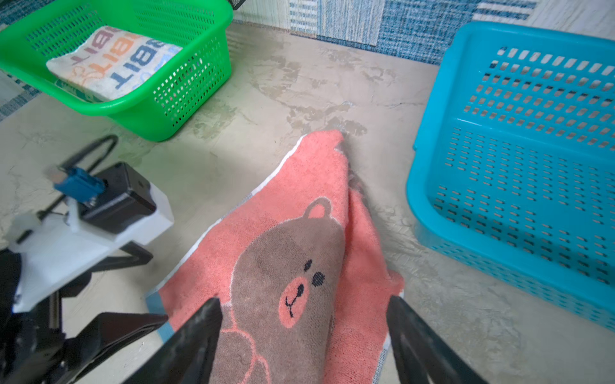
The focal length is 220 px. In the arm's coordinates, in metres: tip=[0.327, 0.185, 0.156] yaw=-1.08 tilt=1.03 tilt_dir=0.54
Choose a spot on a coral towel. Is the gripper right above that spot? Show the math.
Coral towel: at (289, 260)
Going straight down, the gripper lands at: (313, 323)
Offset right in the image ≈ -0.024 m
Offset up in the image ≈ 0.056 m
Image right, in the arm's axes = (cos(yaw), sin(yaw)) = (cos(-1.08), sin(-1.08)) = (0.471, -0.882)
Image up, in the arm's axes = (-sin(yaw), cos(yaw)) = (0.882, 0.471)
Move = offset right · image right + offset up · image up = -0.024 · (0.471, -0.882) + 0.056 · (0.882, 0.471) = (0.038, 0.048) m
Goal = tip + move = (0.327, 0.185) + (0.038, 0.048) = (0.365, 0.233) m
Distance to move = √(0.038² + 0.048²) = 0.061 m
Lined up (within 0.02 m)? 0.061 ≥ 0.02, so no
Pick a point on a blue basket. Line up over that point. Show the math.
Blue basket: at (511, 180)
Going straight down, the gripper lands at: (313, 323)
Offset right in the image ≈ 0.247 m
Offset up in the image ≈ 0.138 m
Image right, in the arm's axes = (cos(yaw), sin(yaw)) = (cos(-1.08), sin(-1.08)) = (0.471, -0.882)
Image up, in the arm's axes = (-sin(yaw), cos(yaw)) = (0.882, 0.471)
Move = offset right · image right + offset up · image up = 0.247 · (0.471, -0.882) + 0.138 · (0.882, 0.471) = (0.238, -0.153) m
Goal = tip + move = (0.327, 0.185) + (0.238, -0.153) = (0.565, 0.032) m
Distance to move = √(0.238² + (-0.153)²) = 0.283 m
Lined up before the move (within 0.02 m)? 0.283 ≥ 0.02, so no
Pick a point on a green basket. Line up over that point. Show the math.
Green basket: at (152, 111)
Going straight down, the gripper lands at: (313, 323)
Offset right in the image ≈ -0.207 m
Offset up in the image ≈ 0.233 m
Image right, in the arm's axes = (cos(yaw), sin(yaw)) = (cos(-1.08), sin(-1.08)) = (0.471, -0.882)
Image up, in the arm's axes = (-sin(yaw), cos(yaw)) = (0.882, 0.471)
Move = offset right · image right + offset up · image up = -0.207 · (0.471, -0.882) + 0.233 · (0.882, 0.471) = (0.108, 0.292) m
Goal = tip + move = (0.327, 0.185) + (0.108, 0.292) = (0.435, 0.477) m
Distance to move = √(0.108² + 0.292²) = 0.311 m
Lined up before the move (within 0.02 m)? 0.311 ≥ 0.02, so no
